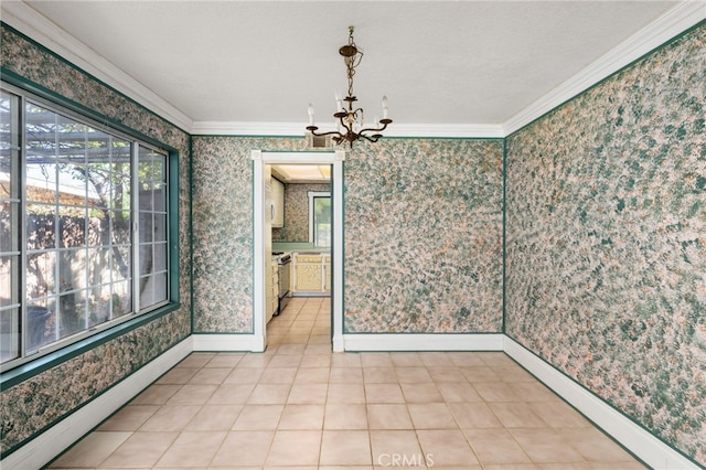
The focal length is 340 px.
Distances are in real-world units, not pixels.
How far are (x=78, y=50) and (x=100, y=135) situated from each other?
2.01 ft

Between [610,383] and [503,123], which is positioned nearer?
[610,383]

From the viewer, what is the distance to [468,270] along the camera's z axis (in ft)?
12.8

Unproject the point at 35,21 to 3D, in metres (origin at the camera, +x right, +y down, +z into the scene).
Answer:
(-1.80, -1.21, 1.90)

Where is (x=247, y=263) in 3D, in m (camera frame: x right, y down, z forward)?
(-1.23, 0.33, 3.90)

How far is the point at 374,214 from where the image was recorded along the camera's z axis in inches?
153

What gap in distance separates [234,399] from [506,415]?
2.21 metres

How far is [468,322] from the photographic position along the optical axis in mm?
3926

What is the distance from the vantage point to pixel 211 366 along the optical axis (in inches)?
138

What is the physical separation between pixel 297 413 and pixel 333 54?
2.66 m

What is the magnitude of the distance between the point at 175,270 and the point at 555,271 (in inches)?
148

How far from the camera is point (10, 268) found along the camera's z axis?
6.25ft

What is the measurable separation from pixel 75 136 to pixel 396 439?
3073 mm

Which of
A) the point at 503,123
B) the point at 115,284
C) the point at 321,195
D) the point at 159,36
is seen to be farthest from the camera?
the point at 321,195

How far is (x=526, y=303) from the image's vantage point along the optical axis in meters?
3.42

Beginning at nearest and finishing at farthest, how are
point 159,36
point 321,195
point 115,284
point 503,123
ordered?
point 159,36
point 115,284
point 503,123
point 321,195

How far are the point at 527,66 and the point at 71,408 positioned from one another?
13.1ft

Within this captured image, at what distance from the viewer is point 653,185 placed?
6.63 feet

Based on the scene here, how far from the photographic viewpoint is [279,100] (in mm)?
3141

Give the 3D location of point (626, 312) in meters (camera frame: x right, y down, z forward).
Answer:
(1.81, 0.51, 2.22)

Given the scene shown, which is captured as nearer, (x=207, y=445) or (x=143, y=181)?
(x=207, y=445)

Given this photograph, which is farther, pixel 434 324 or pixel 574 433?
pixel 434 324

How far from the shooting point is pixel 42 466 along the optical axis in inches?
79.3
